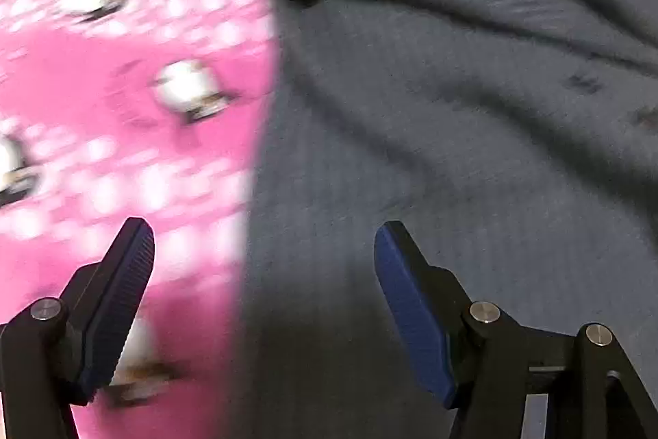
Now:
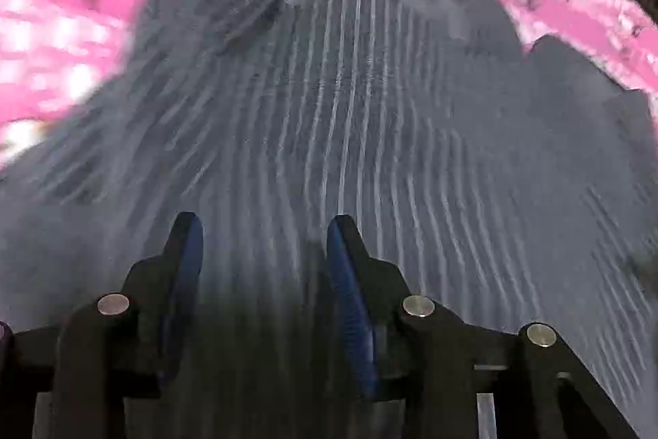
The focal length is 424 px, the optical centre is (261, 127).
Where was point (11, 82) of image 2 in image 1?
out of view
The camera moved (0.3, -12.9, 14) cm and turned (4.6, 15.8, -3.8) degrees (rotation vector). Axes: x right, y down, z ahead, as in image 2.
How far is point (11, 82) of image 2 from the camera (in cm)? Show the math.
Match in image 1: out of view, so can't triangulate
Estimated depth ≈ 17.5 cm
